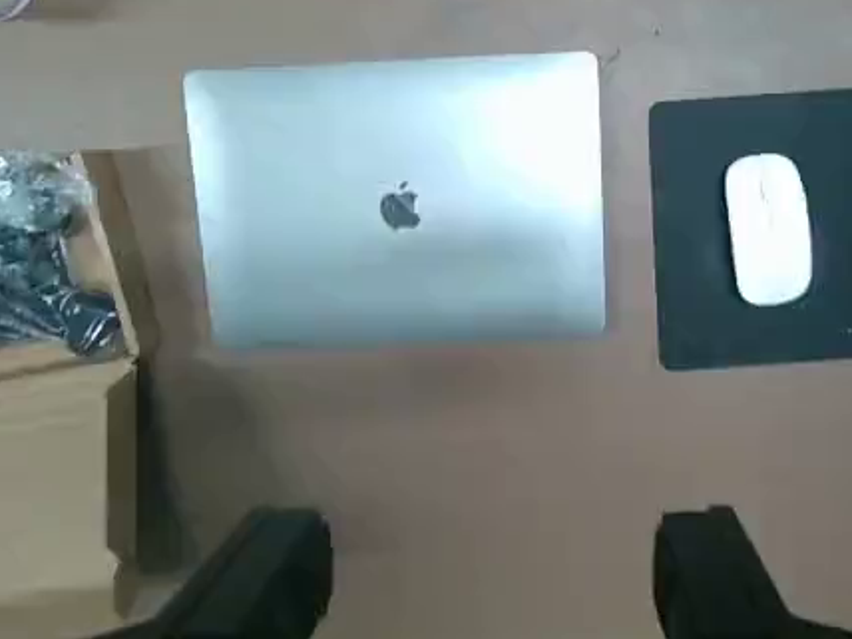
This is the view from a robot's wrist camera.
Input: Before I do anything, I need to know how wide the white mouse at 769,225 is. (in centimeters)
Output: 5.6 cm
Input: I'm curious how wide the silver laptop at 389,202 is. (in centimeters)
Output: 21.1 cm
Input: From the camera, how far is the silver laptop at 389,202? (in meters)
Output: 0.579 m
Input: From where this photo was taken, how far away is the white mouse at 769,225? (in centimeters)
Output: 56.3 cm
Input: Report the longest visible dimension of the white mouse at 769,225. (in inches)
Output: 4.4 in
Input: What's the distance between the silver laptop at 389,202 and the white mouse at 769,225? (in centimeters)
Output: 28.2 cm
